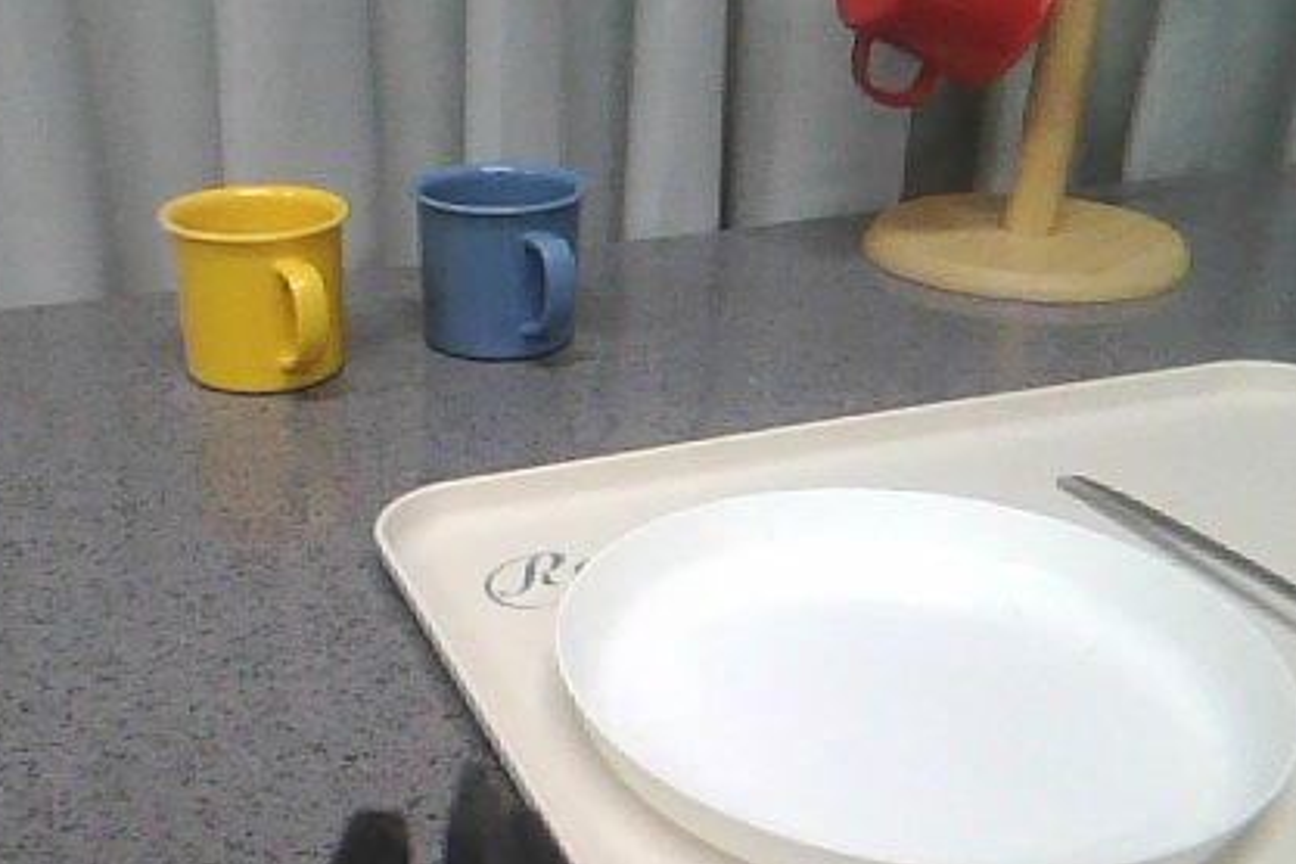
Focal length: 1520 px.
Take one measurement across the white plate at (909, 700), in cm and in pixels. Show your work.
True span ≈ 17.7 cm
Opposite edges: (556, 644), (1294, 757)
Span in pixels = √((1294 - 556)² + (757 - 644)²) = 747 px
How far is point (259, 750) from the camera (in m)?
0.401
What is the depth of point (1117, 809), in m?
0.363
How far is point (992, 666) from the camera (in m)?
0.422
